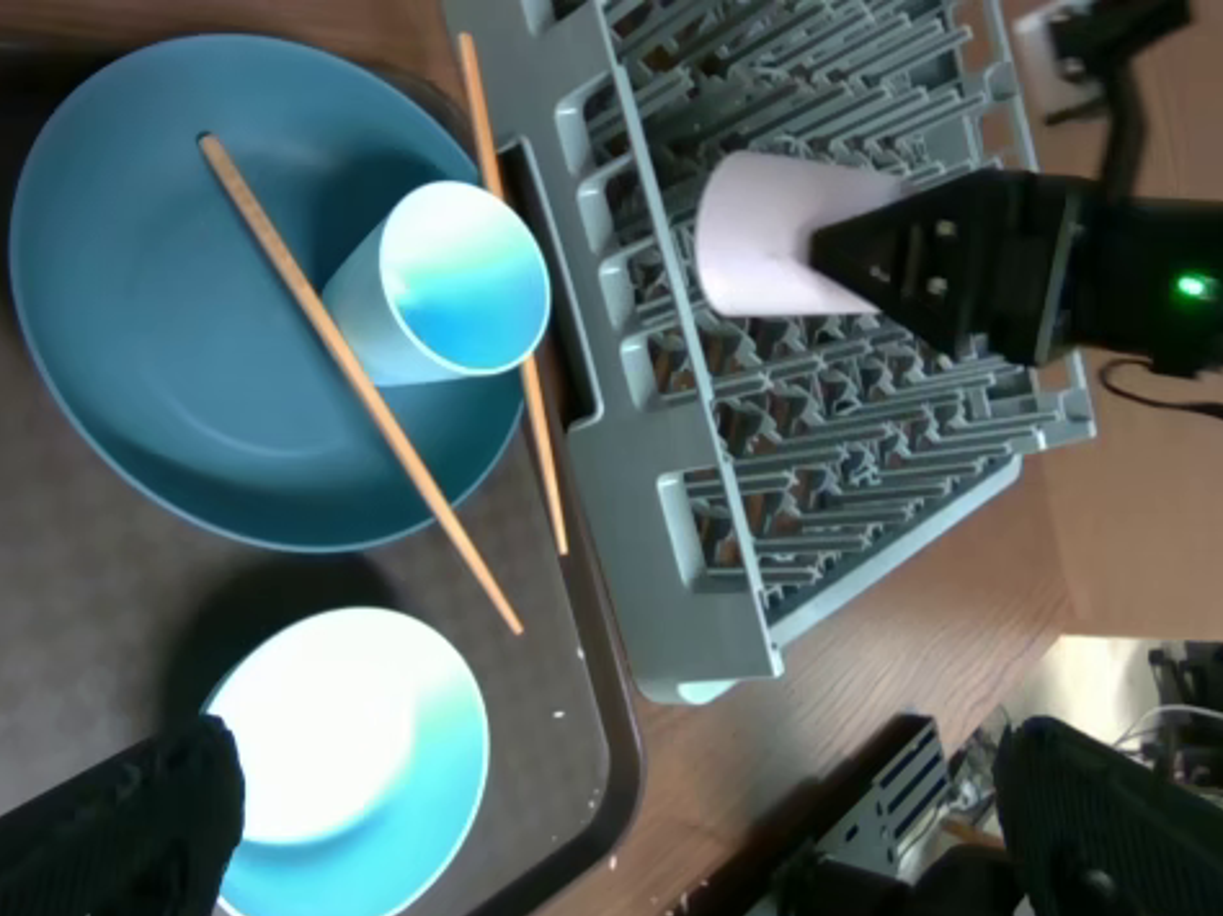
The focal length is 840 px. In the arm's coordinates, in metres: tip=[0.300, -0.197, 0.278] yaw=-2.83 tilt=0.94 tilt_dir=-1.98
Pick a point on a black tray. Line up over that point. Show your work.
Black tray: pixel (24, 615)
Where the gripper would land: (86, 663)
Gap right in the image ≈ -0.021 m
Gap up in the image ≈ 0.016 m
Image right, in the arm's axes = (cos(yaw), sin(yaw)) = (cos(-2.83), sin(-2.83)) = (-0.952, -0.307)
Image up, in the arm's axes = (-sin(yaw), cos(yaw)) = (0.307, -0.952)
Move = gap right × image right + gap up × image up = -0.021 × (-0.952, -0.307) + 0.016 × (0.307, -0.952) = (0.025, -0.009) m
Target = tip + move = (0.300, -0.197) + (0.025, -0.009) = (0.325, -0.206) m
Length of the move = √(0.025² + (-0.009)²) = 0.027 m
Lined up to begin with (within 0.02 m)? 0.027 ≥ 0.02, so no
